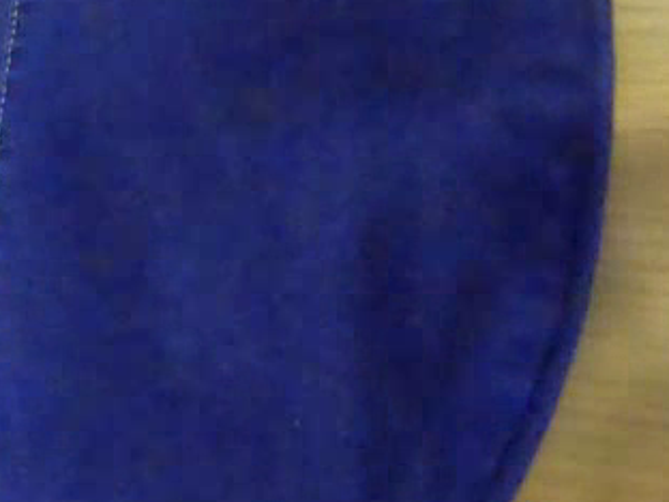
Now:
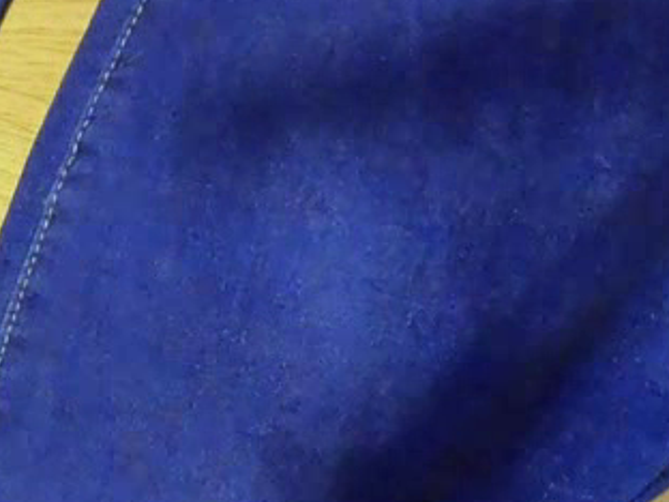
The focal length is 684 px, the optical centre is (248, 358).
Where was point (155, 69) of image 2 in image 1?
[27, 140]
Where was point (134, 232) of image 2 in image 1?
[48, 270]
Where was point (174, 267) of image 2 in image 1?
[81, 286]
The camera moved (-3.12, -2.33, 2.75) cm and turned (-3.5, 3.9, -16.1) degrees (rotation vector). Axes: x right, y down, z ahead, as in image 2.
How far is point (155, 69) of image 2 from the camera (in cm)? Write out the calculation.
In image 1: (27, 140)
Lens distortion: too large to triangulate
Depth by eye ≈ 15.1 cm
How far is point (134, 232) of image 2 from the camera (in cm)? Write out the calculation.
In image 1: (48, 270)
Lens distortion: too large to triangulate
Depth by eye ≈ 15.4 cm
